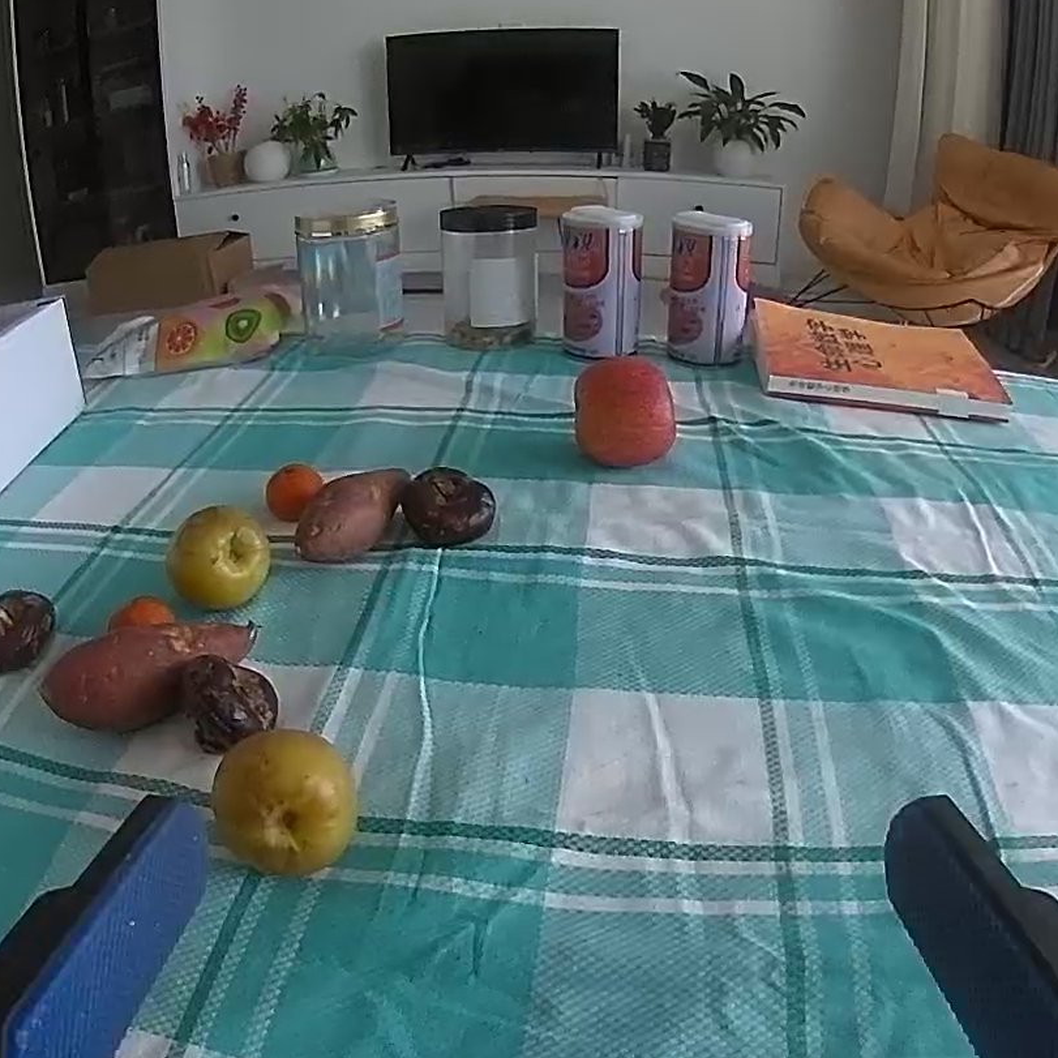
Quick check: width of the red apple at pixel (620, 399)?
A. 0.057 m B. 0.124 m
A. 0.057 m
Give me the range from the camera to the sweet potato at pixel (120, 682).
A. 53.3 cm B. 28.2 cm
B. 28.2 cm
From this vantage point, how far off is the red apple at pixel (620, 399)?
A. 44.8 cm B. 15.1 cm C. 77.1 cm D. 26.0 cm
A. 44.8 cm
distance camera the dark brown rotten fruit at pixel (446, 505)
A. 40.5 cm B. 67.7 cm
A. 40.5 cm
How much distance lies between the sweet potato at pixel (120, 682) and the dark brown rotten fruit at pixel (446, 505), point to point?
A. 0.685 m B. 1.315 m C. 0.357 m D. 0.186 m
D. 0.186 m
